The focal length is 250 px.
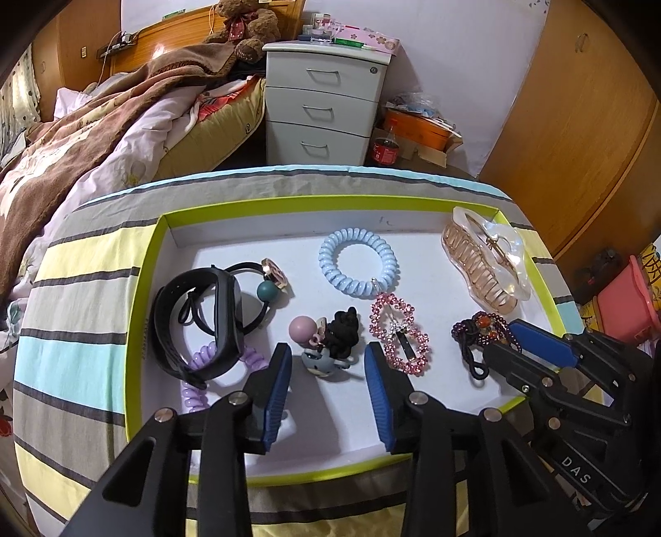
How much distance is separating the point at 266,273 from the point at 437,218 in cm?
14.3

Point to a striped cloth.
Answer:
(78,298)

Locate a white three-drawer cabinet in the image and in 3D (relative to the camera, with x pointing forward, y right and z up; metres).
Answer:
[326,103], at (0.688, -0.002, 0.599)

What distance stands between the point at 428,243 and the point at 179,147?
0.629 m

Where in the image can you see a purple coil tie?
(194,397)

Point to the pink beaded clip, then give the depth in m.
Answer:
(398, 335), 0.142 m

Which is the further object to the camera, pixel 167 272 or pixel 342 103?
pixel 342 103

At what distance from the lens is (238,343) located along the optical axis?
11.3cm

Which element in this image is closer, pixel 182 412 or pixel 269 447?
pixel 269 447

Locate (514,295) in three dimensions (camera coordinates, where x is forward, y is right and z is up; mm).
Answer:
(133, 123, -7)

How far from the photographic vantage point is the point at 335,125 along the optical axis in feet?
2.475

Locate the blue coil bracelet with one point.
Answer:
(357,262)

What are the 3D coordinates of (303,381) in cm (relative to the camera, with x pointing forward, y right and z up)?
(12.7, -1.2, -5.1)

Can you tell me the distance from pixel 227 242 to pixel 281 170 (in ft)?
0.324

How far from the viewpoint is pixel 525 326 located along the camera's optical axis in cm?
13.1

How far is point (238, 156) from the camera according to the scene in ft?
3.024

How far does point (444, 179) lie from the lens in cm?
26.0

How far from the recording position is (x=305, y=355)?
4.73 inches

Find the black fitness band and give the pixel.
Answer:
(198, 320)

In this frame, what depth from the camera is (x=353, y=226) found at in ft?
0.601

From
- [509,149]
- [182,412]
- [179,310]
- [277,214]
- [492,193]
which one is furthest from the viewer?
[509,149]

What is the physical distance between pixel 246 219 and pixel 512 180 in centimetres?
109.4

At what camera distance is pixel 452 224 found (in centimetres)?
17.5
